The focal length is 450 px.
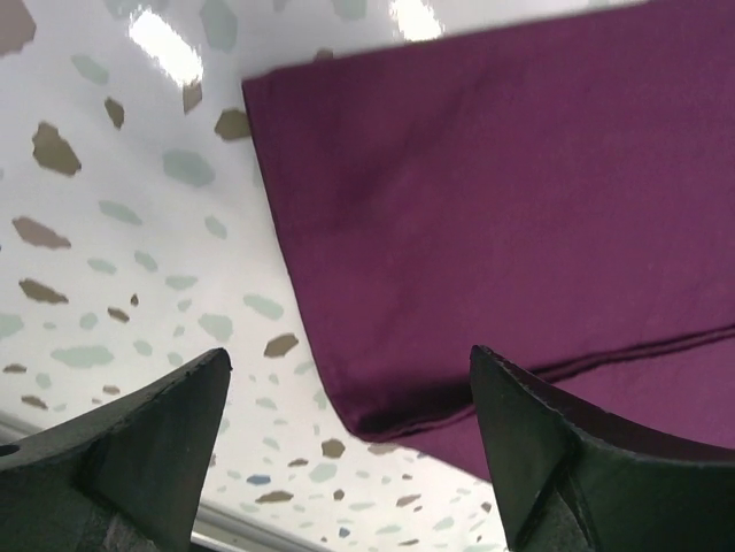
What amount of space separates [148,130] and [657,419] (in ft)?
1.175

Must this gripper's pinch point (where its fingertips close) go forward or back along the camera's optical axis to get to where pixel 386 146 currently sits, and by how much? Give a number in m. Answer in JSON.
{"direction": "forward", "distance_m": 0.028}

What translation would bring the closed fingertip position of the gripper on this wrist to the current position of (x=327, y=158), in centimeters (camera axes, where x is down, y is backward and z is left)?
(-7.2, -2.7, 1.0)

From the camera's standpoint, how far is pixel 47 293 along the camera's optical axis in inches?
7.74

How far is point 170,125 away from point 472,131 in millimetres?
115

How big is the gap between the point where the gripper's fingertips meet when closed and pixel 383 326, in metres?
0.084

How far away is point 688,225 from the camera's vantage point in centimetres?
22.1

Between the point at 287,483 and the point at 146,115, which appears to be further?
the point at 287,483

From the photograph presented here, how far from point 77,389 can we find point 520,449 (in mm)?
230

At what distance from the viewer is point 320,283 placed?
210mm

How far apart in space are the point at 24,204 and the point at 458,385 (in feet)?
0.742

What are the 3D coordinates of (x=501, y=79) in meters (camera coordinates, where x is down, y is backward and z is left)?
(-0.075, -0.167, -0.048)

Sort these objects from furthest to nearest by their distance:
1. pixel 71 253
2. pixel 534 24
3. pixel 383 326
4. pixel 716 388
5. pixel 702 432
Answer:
pixel 702 432, pixel 716 388, pixel 383 326, pixel 71 253, pixel 534 24

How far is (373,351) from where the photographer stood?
0.790 feet

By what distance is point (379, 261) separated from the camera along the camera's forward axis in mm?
208

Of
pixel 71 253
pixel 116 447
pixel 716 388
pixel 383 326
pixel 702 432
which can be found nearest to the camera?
pixel 116 447

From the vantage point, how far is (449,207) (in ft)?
0.644

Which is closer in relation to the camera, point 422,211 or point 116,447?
point 116,447

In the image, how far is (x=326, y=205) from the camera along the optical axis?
0.188 m

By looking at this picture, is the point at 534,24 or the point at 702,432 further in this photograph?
the point at 702,432

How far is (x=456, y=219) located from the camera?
7.89 inches

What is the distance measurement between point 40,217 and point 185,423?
0.403 feet

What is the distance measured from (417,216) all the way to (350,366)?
94mm

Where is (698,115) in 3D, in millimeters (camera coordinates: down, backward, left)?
(-69, -187, -137)

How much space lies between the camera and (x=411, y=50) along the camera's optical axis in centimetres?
15.8

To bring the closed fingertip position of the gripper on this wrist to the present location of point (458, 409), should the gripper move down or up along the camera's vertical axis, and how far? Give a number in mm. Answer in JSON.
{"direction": "down", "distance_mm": 47}

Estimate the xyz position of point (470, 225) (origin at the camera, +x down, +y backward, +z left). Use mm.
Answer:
(-24, -204, -43)
